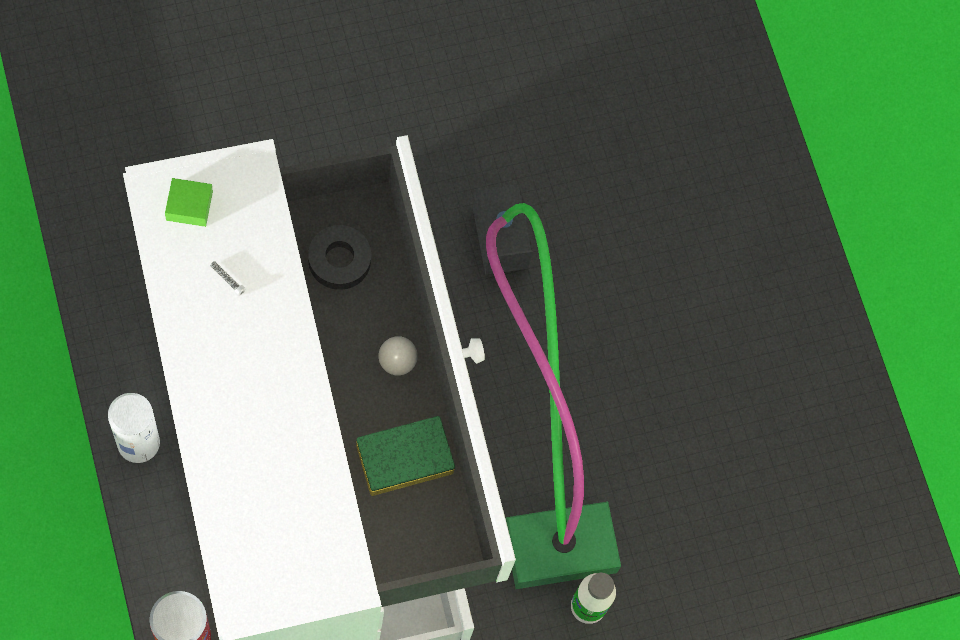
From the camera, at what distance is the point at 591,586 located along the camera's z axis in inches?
97.27

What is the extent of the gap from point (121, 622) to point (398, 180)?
46.43 inches

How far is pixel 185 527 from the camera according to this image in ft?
8.47

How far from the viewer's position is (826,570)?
262.8cm

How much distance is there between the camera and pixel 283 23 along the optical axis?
2.82 meters

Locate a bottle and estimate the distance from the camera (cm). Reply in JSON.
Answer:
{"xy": [593, 598], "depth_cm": 248.4}

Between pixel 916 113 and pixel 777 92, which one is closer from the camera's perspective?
pixel 777 92

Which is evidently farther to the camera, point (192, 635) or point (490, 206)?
point (490, 206)

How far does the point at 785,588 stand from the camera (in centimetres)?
261.6

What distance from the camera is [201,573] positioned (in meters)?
2.57

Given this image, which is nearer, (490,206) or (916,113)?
(490,206)

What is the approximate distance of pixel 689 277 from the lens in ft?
9.01

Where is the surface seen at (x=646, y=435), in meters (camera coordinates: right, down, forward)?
(0.214, 0.148, 2.668)

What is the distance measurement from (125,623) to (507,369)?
0.86 metres

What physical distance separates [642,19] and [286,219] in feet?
2.74

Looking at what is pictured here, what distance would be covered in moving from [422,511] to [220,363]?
275 mm

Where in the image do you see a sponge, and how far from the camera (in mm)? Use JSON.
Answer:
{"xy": [405, 455], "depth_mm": 2232}

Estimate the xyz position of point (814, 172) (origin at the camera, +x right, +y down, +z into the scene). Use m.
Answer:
(0.452, -0.199, 2.809)

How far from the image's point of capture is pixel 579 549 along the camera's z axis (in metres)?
2.57
